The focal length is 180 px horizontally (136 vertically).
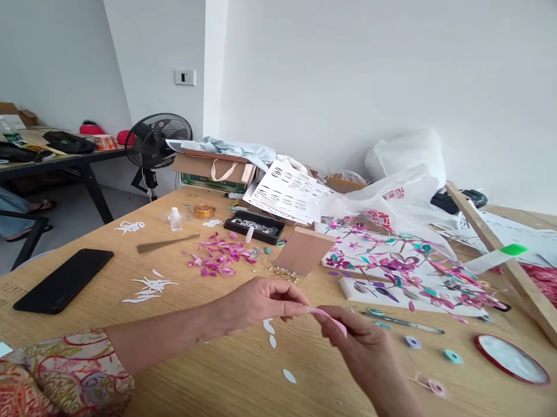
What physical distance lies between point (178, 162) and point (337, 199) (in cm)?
62.2

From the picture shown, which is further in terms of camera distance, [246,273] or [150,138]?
[150,138]

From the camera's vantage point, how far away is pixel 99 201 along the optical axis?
0.981 m

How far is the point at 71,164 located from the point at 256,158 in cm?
113.7

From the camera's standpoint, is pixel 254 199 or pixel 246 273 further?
pixel 254 199

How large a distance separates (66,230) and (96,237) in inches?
53.72

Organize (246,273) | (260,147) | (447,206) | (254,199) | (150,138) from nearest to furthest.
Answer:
1. (246,273)
2. (254,199)
3. (260,147)
4. (150,138)
5. (447,206)

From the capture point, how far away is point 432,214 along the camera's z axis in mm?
615

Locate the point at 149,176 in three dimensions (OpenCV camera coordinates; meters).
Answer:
(-0.832, -0.283, 1.008)

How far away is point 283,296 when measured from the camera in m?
0.258

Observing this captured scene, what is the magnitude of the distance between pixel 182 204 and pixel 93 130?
143.4 centimetres

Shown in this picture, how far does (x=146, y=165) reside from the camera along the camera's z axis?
3.035ft

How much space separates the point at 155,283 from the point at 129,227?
0.786 ft

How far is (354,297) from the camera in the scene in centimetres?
42.5

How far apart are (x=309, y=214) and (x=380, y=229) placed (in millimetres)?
227

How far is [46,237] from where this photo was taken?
1.004 meters

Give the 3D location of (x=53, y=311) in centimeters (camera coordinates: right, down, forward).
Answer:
(-36.8, 23.1, 21.2)

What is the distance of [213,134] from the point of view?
109.6cm

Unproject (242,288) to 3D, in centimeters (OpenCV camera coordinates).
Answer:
(-4.5, 13.1, 21.9)

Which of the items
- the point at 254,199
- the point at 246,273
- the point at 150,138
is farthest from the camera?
the point at 150,138

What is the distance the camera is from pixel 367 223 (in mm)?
736

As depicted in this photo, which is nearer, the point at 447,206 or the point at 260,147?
the point at 260,147

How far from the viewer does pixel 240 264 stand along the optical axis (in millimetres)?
417
